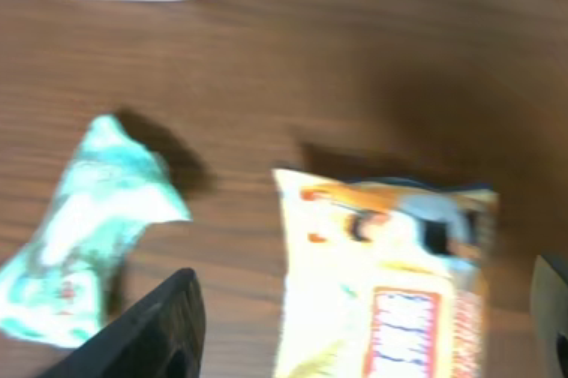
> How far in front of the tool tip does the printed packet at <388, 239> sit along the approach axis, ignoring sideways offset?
12.2 centimeters
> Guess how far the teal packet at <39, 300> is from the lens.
23.5 centimeters
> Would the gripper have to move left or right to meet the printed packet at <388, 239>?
right
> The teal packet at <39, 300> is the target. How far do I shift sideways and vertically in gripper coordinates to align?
left by 15.5 centimeters; down by 10.4 centimeters
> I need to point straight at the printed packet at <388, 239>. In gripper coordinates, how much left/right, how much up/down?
right by 1.5 centimeters; down by 7.8 centimeters
